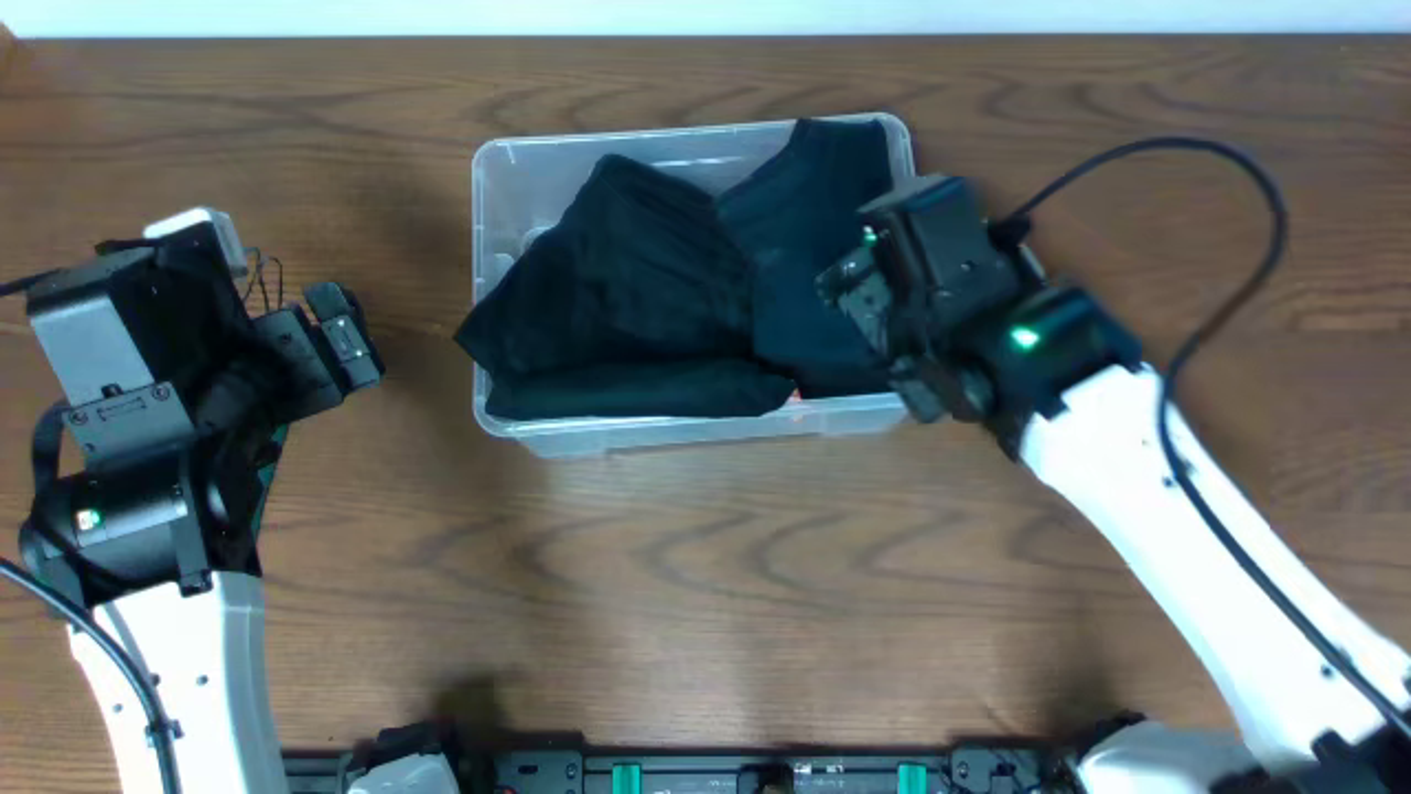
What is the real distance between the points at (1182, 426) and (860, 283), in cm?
24.3
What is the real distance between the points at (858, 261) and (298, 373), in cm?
36.0
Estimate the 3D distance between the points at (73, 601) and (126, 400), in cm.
9.3
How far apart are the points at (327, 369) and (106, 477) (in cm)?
16.9
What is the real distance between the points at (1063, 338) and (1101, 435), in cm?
5.4
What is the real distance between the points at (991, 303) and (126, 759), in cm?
45.4
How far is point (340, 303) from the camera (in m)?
0.597
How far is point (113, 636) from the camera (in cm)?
40.8
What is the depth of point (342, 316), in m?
0.596
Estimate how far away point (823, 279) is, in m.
0.683
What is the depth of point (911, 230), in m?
0.539
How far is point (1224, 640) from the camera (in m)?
0.432
